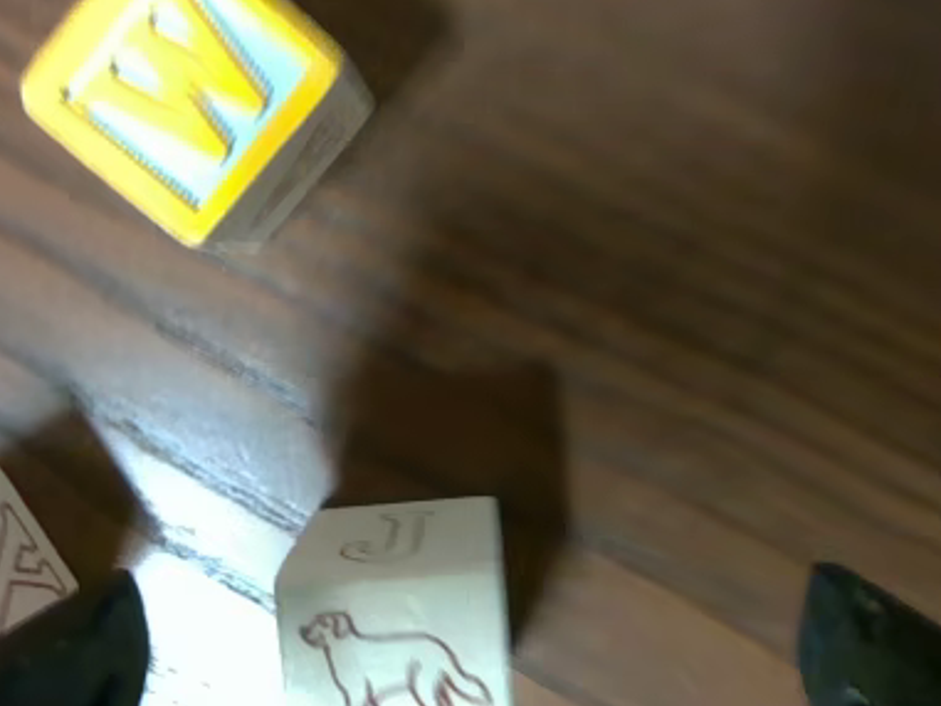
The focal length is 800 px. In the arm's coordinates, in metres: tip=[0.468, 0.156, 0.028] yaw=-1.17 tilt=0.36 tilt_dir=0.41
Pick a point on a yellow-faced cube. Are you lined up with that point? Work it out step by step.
Yellow-faced cube: pixel (193, 87)
Where the gripper would land: (456, 610)
Error right in the picture ≈ -0.032 m
Error up in the picture ≈ 0.066 m
Picture right, in the arm's axes = (cos(yaw), sin(yaw)) = (cos(-1.17), sin(-1.17)) = (0.390, -0.921)
Picture up, in the arm's axes = (-sin(yaw), cos(yaw)) = (0.921, 0.390)
Move = error right · picture right + error up · picture up = -0.032 · (0.390, -0.921) + 0.066 · (0.921, 0.390) = (0.048, 0.055) m
New position = tip + move = (0.468, 0.156) + (0.048, 0.055) = (0.516, 0.211) m
Length of the move = √(0.048² + 0.055²) = 0.073 m
Lined up (within 0.02 m)? 0.073 ≥ 0.02, so no
